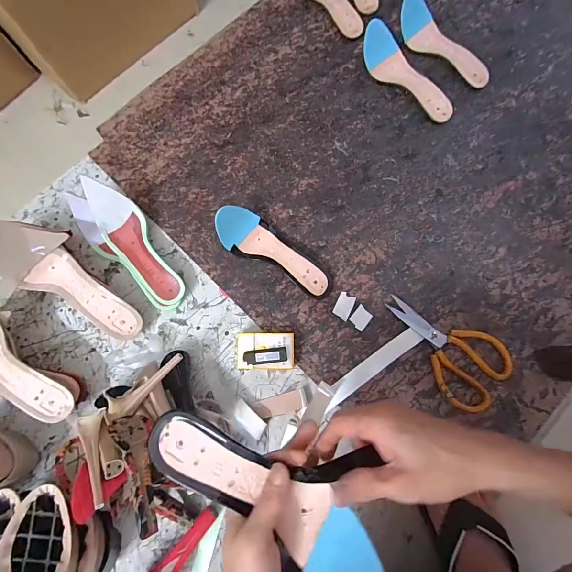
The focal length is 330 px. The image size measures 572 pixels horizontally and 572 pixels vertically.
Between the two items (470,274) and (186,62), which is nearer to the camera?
(470,274)

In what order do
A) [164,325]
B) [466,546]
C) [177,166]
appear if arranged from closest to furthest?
[466,546] < [164,325] < [177,166]

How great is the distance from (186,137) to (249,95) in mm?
150

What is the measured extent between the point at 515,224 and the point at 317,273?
1.194 ft

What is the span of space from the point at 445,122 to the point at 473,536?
0.665 metres

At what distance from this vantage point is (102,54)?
63.6cm

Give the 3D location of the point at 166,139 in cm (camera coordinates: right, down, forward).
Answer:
(-22.8, -28.0, 62.3)

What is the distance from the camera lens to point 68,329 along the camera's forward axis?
54.7 centimetres

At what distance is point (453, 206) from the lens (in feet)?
1.925

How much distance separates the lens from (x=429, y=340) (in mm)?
525

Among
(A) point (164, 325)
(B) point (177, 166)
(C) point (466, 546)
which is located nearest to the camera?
(C) point (466, 546)

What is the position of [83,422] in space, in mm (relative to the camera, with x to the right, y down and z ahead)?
(-272, 183, 440)

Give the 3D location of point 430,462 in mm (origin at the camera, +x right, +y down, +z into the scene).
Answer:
(114, 139, 258)

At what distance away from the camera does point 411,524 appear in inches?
18.85

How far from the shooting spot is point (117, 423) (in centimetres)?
41.9

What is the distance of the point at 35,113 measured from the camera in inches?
24.93

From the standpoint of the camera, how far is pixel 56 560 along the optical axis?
37.2 centimetres

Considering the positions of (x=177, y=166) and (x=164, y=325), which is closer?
(x=164, y=325)

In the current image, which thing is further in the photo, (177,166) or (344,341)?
(177,166)

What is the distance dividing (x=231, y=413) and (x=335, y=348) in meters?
0.194

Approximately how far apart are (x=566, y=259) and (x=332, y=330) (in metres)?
0.420

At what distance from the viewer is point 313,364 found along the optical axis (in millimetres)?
530

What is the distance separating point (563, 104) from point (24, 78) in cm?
104.6
